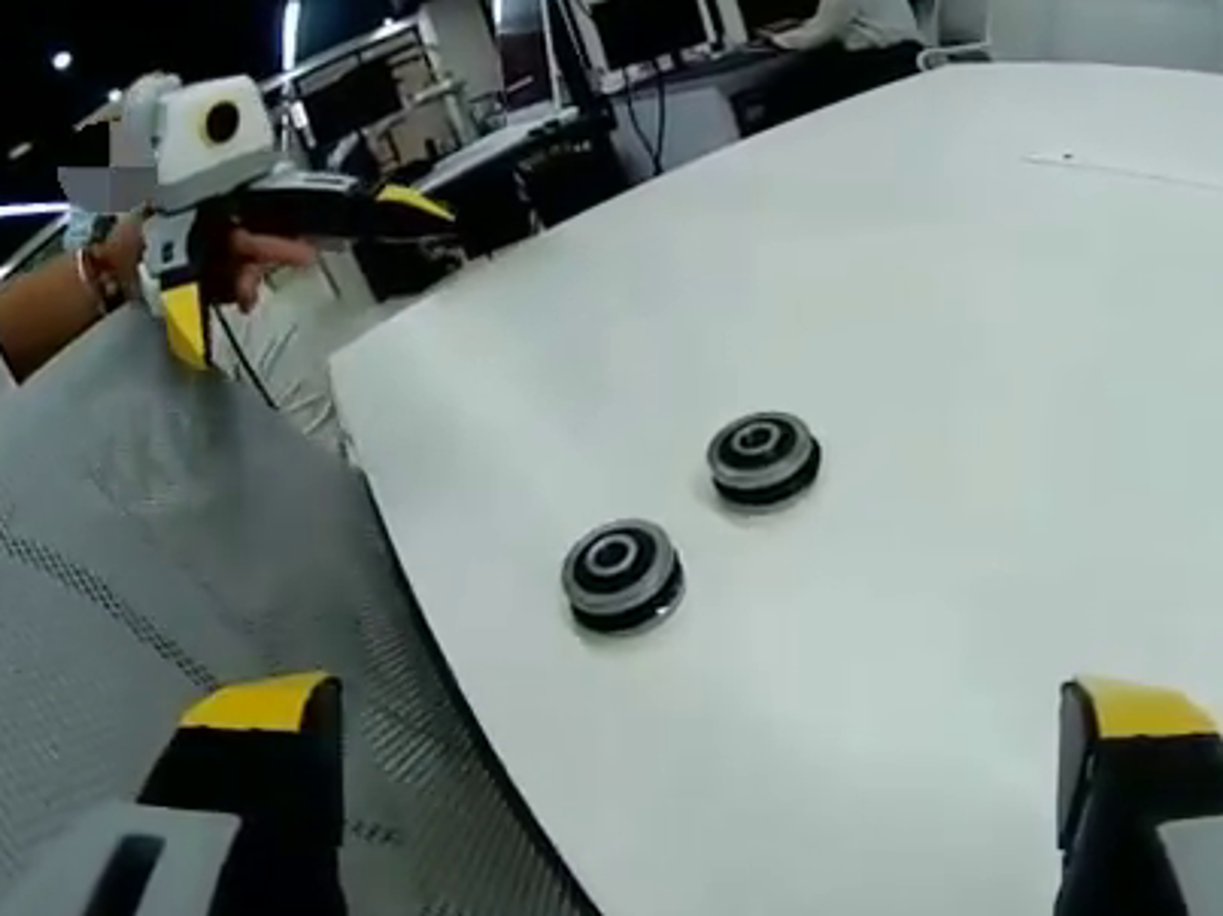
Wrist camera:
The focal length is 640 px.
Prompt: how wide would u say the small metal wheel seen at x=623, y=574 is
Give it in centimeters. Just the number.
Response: 4.1

